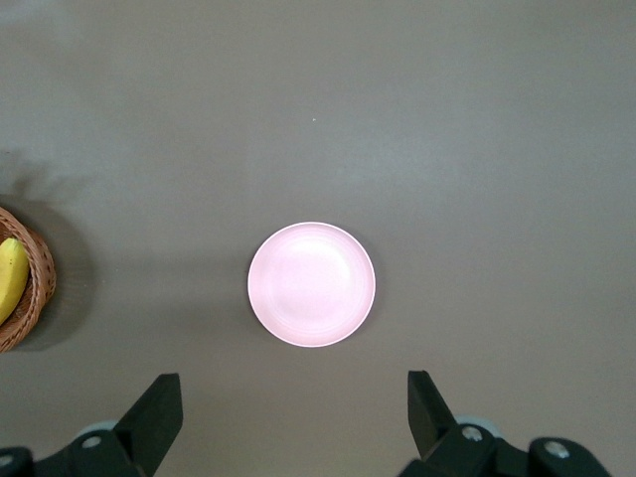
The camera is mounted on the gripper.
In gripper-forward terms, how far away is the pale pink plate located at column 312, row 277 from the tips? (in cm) 44.4 cm.
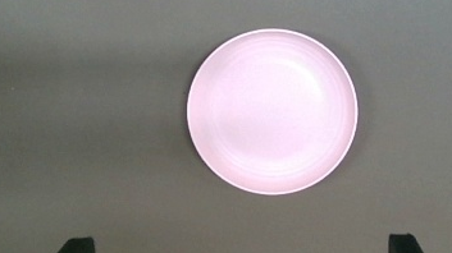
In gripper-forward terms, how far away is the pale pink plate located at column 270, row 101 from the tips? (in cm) 42.4 cm.
